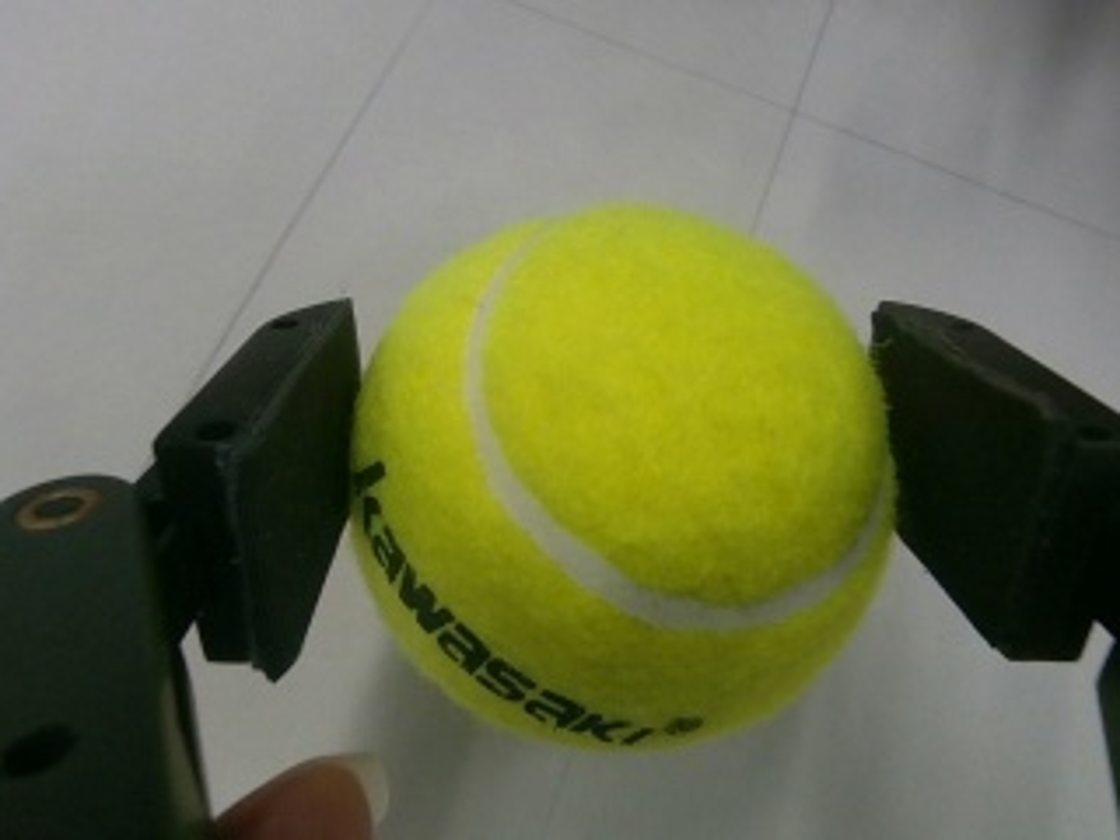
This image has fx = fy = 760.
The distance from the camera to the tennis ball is 7.8 cm.
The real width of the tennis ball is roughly 6.4 cm.
